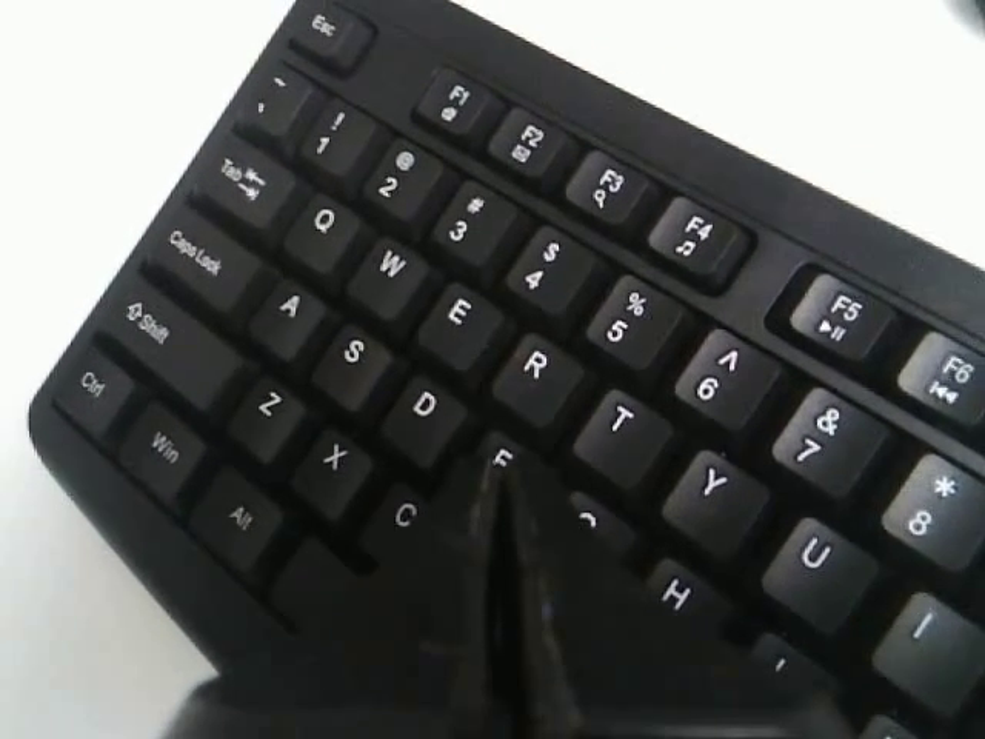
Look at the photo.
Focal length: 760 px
[request] For the hand to aim right at the keyboard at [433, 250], up or down according to its camera?
[reply] Up
[request] Along the viewing direction, how far away is the keyboard?
[reply] 157 millimeters
[request] How far do the fingertips need to slide left or right to match up with the keyboard?
[reply] Left 13 millimeters
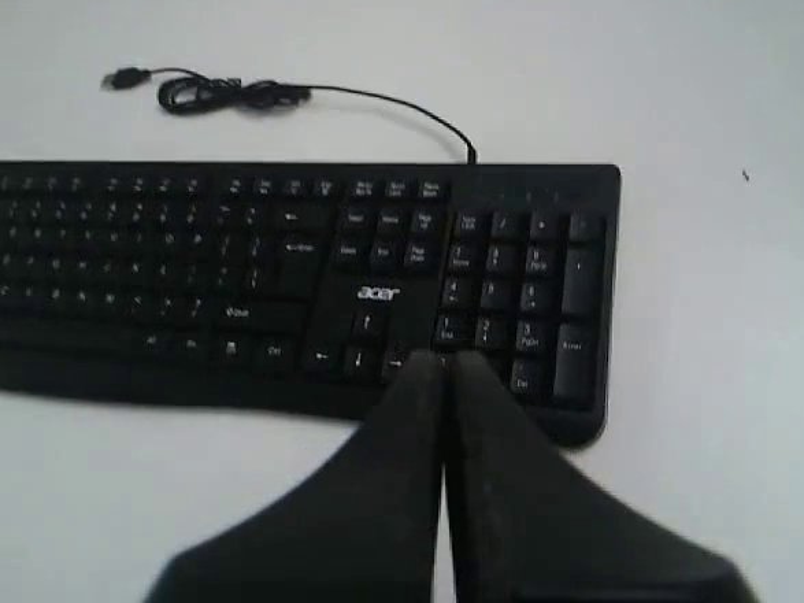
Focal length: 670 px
[request] Along the viewing direction, how far away is the keyboard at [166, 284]?
[reply] 372 millimeters
[request] How far do the fingertips need to slide left or right to match up with the keyboard?
[reply] Left 148 millimeters
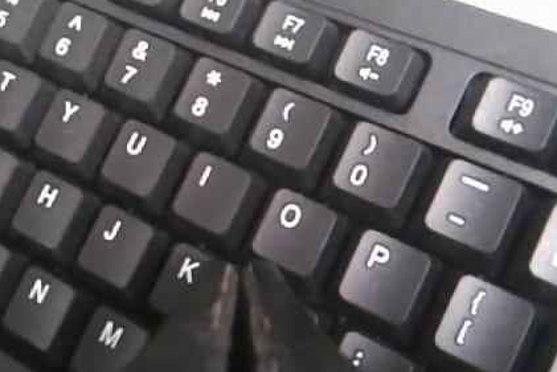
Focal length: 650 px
[request] Along the viewing direction, how far away is the keyboard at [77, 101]?
[reply] 151 millimeters
[request] How far do the fingertips need to slide left or right to match up with the keyboard?
[reply] Left 37 millimeters
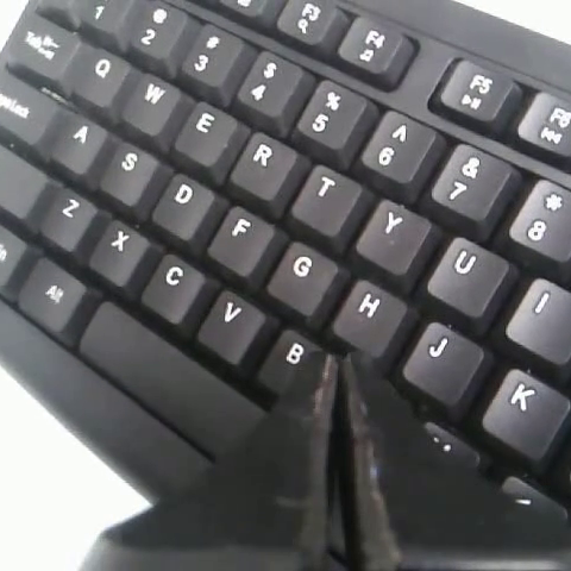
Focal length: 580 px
[request] Along the viewing direction, how far away is the keyboard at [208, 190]?
[reply] 151 millimeters
[request] How far do the fingertips need to slide left or right to match up with the keyboard?
[reply] Left 33 millimeters
